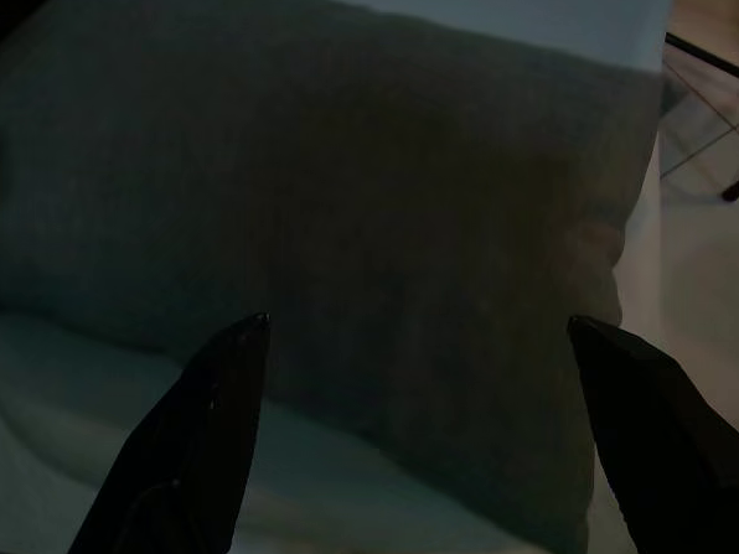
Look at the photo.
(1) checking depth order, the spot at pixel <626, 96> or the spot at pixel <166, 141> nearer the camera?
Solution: the spot at pixel <166, 141>
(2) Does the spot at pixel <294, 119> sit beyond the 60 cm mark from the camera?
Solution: nope
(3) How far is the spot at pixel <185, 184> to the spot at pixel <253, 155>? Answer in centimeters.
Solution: 3.6 cm
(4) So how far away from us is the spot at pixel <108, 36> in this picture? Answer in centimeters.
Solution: 29.5 cm
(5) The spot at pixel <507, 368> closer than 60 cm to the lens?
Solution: yep
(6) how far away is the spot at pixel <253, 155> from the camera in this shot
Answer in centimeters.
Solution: 25.4 cm
